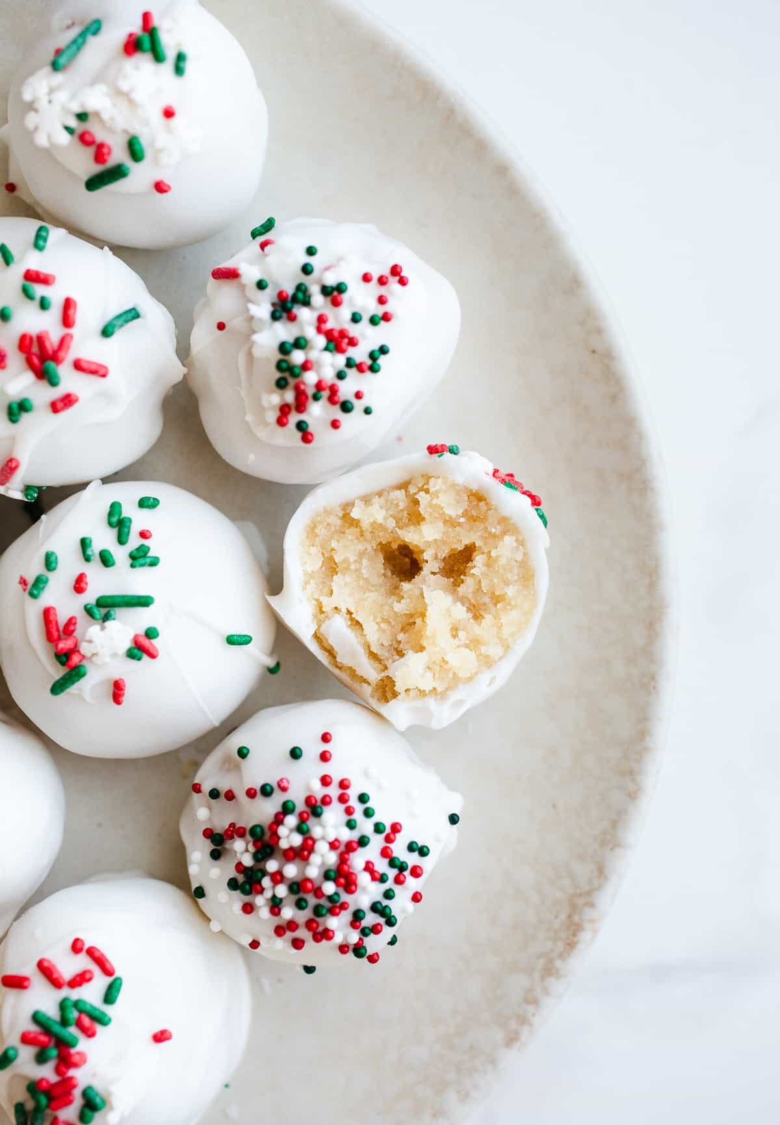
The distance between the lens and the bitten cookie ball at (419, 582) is 18.9 centimetres.
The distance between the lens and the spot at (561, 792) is 19.8 centimetres.
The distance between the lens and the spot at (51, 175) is 18.0 centimetres.
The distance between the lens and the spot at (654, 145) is 21.8 centimetres.
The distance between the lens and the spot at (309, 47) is 19.6 centimetres.
